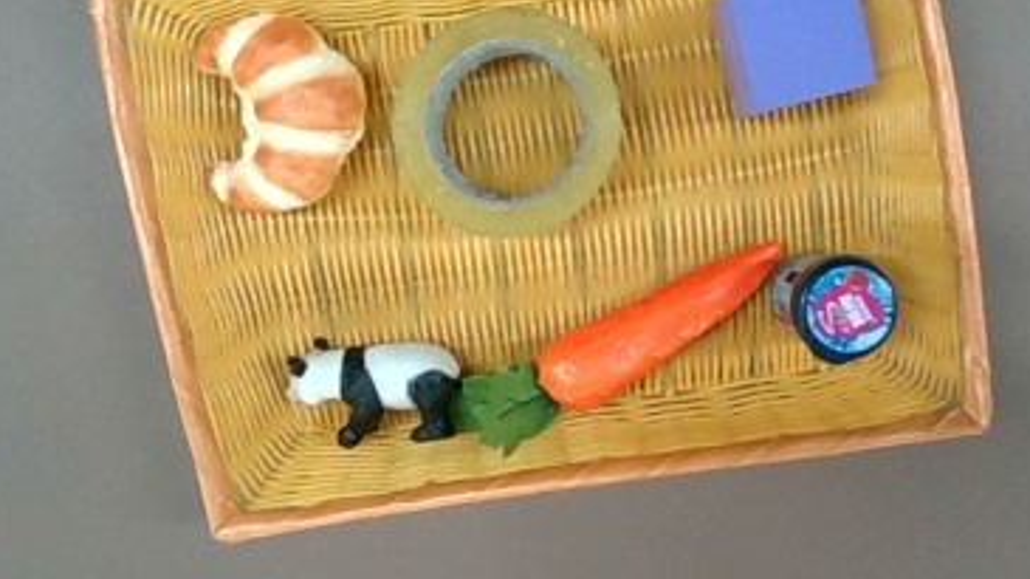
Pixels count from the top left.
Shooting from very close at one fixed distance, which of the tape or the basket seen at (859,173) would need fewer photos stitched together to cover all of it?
the tape

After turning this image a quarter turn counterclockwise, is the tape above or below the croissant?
above

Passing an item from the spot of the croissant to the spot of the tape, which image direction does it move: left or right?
right

